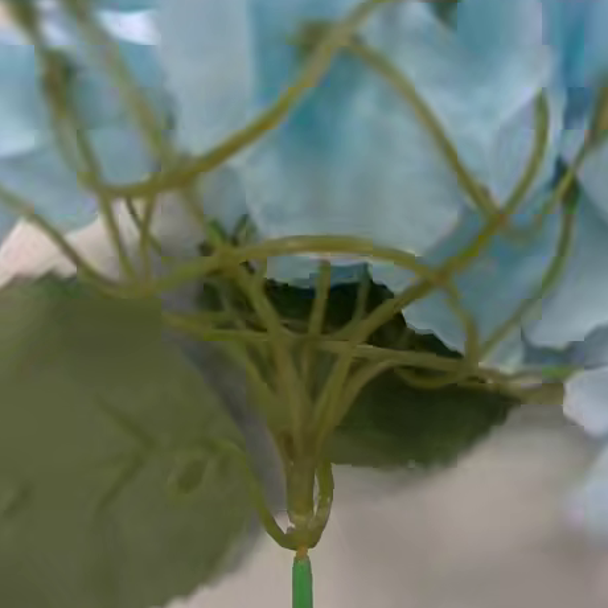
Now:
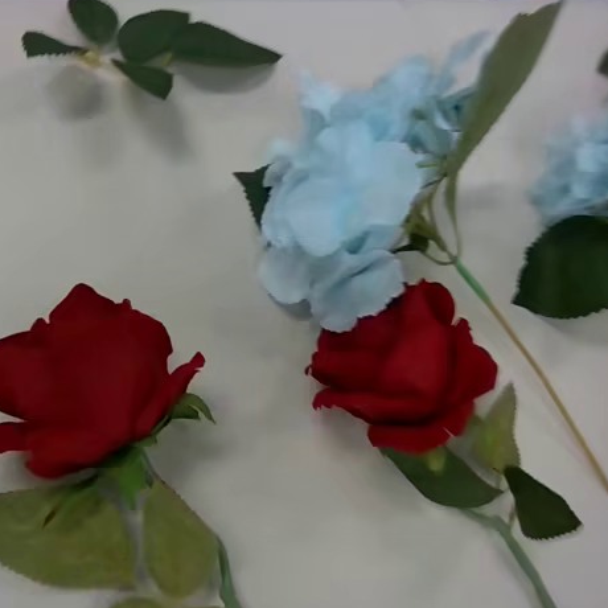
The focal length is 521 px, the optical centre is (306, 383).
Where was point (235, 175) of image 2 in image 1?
out of view
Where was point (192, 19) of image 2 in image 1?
out of view
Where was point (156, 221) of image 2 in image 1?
out of view
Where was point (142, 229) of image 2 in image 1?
out of view
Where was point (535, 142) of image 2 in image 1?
out of view
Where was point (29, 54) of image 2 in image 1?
out of view
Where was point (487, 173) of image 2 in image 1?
out of view
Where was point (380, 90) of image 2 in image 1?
out of view
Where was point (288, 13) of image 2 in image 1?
out of view
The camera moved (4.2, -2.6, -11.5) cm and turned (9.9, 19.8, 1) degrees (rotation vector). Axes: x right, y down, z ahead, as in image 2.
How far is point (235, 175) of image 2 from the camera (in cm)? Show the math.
Match in image 1: out of view, so can't triangulate
Estimated depth ≈ 31.0 cm
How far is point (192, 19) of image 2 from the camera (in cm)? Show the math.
Match in image 1: out of view, so can't triangulate
Estimated depth ≈ 33.4 cm
